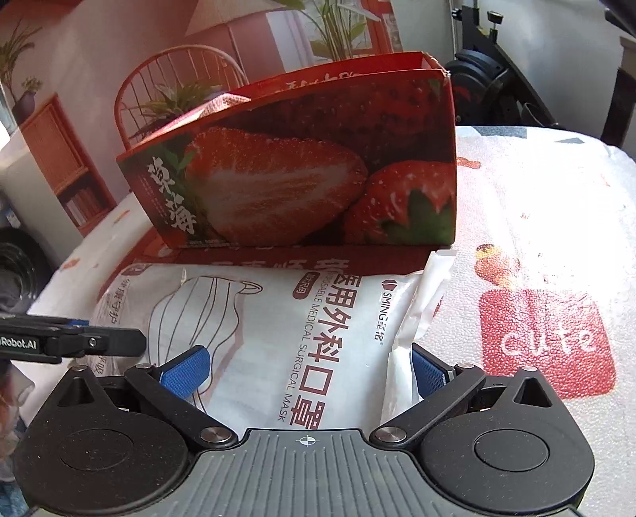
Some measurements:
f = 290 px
Operator: camera to the surface at x=249, y=28 distance pls
Robot: 59.8 cm
Operator: What is the direct line distance between the surface at x=317, y=242 and the surface at x=291, y=349?
Robot: 11.9 cm
Operator: What is the direct line distance between the surface at x=478, y=227 and the surface at x=216, y=357?
Robot: 21.7 cm
Operator: Using depth, how far is the surface at x=249, y=28 from the surface at x=275, y=319?
Robot: 84.7 cm
Operator: What's the distance from my viewpoint to the surface at x=317, y=242?
Robot: 24.6 cm
Operator: Compute the depth of the surface at x=216, y=357 in camera coordinates.
Robot: 15.0 cm
Operator: How far is the surface at x=469, y=122 from where the picture was taken?
Robot: 86.9 cm
